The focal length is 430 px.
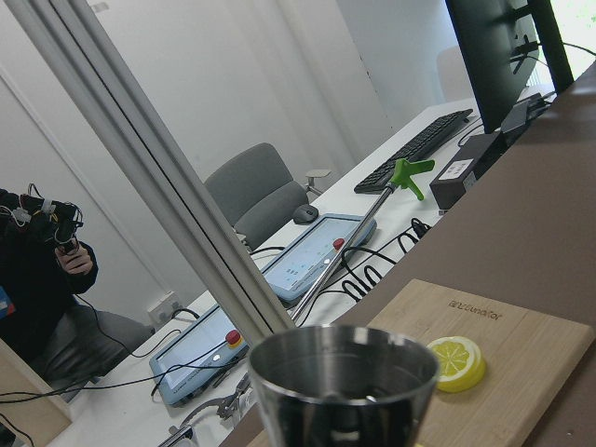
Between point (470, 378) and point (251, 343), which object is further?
point (251, 343)

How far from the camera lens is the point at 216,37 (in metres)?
2.422

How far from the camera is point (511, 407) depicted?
1.274 ft

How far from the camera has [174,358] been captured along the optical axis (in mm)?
949

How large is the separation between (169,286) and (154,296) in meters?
0.100

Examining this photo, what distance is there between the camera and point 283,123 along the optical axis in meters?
2.694

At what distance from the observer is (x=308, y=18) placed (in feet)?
7.459

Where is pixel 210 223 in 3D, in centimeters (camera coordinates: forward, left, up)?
(50.2, 10.1, 0.3)

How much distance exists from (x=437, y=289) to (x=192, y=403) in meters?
0.533

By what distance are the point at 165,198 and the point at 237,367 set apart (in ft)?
1.597

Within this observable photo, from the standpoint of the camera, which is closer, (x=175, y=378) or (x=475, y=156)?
(x=175, y=378)

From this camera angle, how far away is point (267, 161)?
2136 mm

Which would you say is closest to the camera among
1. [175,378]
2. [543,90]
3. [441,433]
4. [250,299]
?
[441,433]

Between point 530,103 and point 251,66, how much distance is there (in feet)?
5.893

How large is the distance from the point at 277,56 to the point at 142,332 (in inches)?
72.70

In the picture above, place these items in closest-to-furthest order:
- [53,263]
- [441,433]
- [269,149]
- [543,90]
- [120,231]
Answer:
[441,433] < [543,90] < [53,263] < [269,149] < [120,231]

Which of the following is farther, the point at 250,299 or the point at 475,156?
the point at 475,156

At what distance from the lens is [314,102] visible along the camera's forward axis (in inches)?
100.82

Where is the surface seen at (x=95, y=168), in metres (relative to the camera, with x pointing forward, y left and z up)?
(2.195, 1.029, 0.294)

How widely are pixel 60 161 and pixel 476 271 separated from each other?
82.75 inches

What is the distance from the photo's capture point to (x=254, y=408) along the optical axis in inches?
22.55

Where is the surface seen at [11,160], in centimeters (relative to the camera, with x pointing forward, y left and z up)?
(201.5, 133.9, 30.5)

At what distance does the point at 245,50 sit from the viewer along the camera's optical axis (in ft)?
8.244
